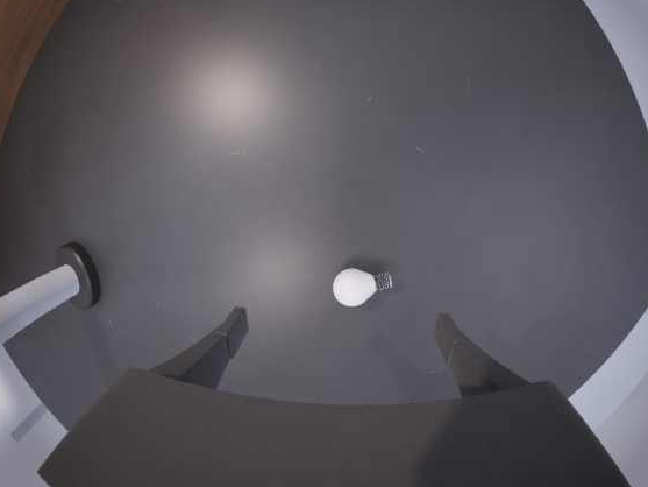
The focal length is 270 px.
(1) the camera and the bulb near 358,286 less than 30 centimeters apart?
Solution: Yep.
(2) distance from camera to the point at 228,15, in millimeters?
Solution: 174 millimeters.
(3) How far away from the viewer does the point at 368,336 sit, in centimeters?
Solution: 24.6 centimeters.
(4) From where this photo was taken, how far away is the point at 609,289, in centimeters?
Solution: 21.8 centimeters.
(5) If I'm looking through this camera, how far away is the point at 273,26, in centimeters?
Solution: 17.7 centimeters.
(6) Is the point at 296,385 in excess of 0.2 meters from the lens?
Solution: Yep.
